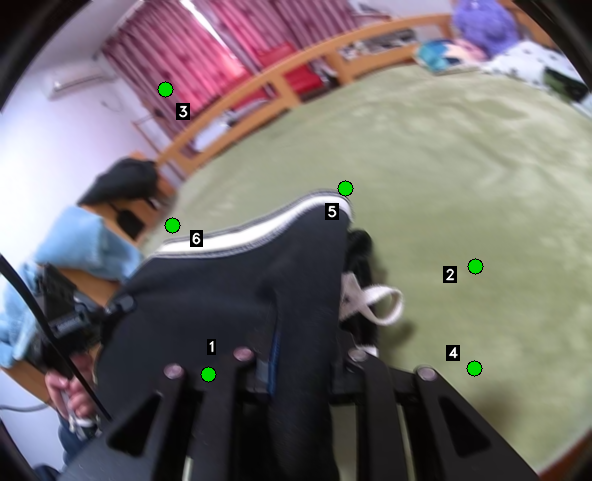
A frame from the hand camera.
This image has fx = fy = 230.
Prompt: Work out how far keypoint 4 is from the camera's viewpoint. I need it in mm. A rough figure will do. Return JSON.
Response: {"value_mm": 132}

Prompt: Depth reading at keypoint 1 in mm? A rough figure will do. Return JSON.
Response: {"value_mm": 68}

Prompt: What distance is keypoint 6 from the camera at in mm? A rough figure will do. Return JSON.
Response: {"value_mm": 830}

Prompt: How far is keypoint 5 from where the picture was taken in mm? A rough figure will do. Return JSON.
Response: {"value_mm": 384}

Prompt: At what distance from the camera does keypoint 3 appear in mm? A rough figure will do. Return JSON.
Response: {"value_mm": 1695}

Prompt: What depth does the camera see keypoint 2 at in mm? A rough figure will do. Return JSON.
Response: {"value_mm": 185}

